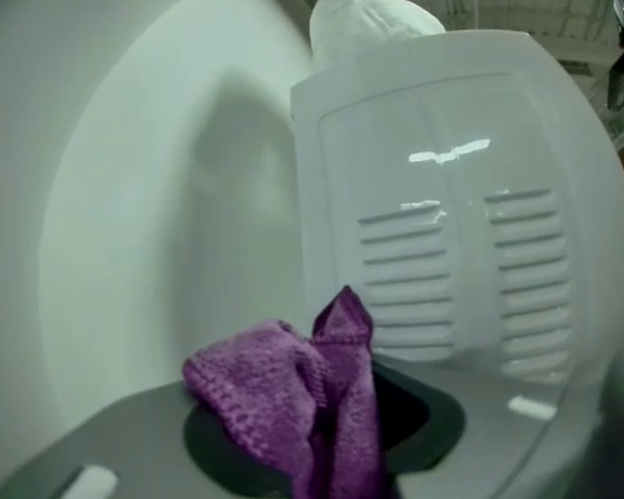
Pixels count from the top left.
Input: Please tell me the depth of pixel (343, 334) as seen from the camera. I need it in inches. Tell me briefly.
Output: Pixel (343, 334) is at a depth of 3.1 inches.
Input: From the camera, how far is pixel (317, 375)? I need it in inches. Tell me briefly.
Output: Relative to the camera, pixel (317, 375) sits at a depth of 2.7 inches.
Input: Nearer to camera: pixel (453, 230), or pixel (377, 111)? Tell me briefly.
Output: Comparing pixel (453, 230) with pixel (377, 111), the nearer to the camera is pixel (453, 230).
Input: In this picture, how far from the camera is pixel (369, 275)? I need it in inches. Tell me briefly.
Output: The camera sees pixel (369, 275) at a depth of 4.5 inches.
